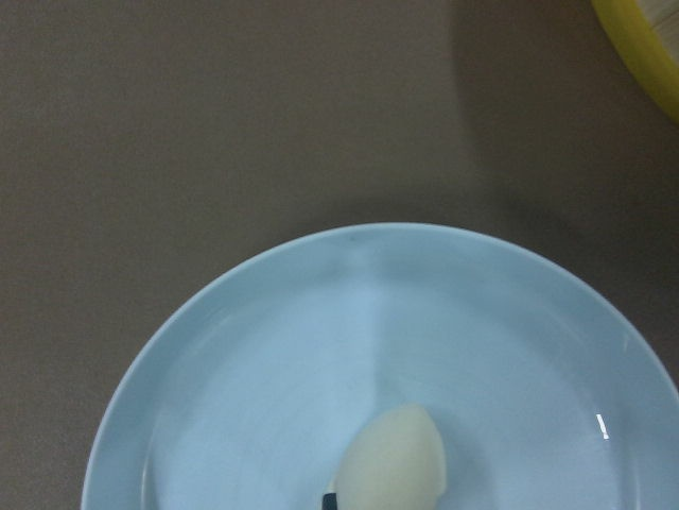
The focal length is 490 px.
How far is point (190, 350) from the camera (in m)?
0.152
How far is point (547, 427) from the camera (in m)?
0.156
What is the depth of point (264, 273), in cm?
14.7
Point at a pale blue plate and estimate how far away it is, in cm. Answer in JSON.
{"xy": [345, 324], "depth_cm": 15.8}
